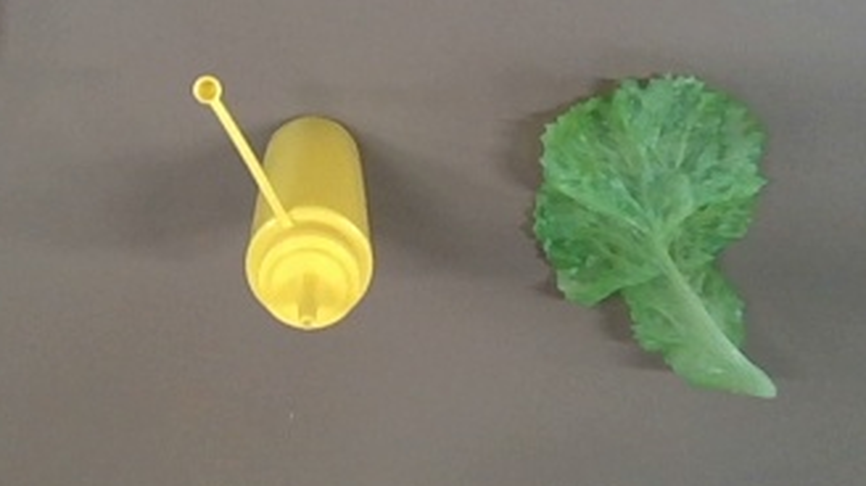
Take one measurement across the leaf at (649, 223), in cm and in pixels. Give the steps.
Actual span ~ 14.0 cm
Edge pixels: (644, 81), (655, 355)
Apparent span = sqrt((655 - 644)**2 + (355 - 81)**2) = 274 px
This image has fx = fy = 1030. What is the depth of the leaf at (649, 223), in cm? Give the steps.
Distance = focal length * actual span / apparent span = 1030 * 14.0 / 274 = 52.6 cm
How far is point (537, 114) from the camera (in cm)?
50.8
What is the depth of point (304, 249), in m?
0.37
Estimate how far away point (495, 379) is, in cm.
55.0
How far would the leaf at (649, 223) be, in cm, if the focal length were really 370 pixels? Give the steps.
Distance = focal length * actual span / apparent span = 370 * 14.0 / 274 = 18.9 cm
